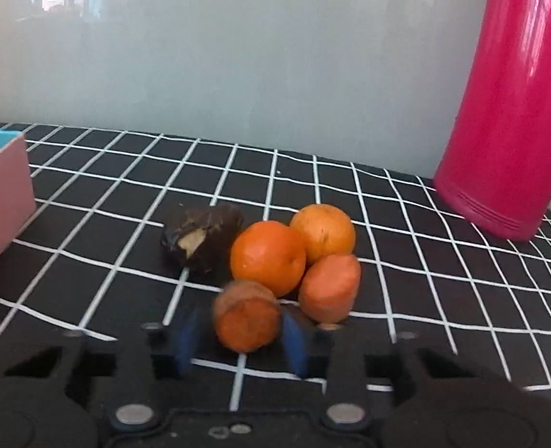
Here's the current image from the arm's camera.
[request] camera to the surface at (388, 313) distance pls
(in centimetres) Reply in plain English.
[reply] From where the picture was taken, the surface at (388, 313) is about 19.3 centimeters away.
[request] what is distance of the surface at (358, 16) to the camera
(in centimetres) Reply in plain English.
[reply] The surface at (358, 16) sits 31.2 centimeters from the camera.
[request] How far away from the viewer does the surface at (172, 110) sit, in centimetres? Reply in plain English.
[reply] Looking through the camera, the surface at (172, 110) is about 36.8 centimeters away.
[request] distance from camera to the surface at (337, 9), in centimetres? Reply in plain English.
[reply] Relative to the camera, the surface at (337, 9) sits at a depth of 30.9 centimeters.
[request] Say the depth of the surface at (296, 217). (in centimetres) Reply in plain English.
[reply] In camera coordinates, the surface at (296, 217) has a depth of 20.7 centimeters.
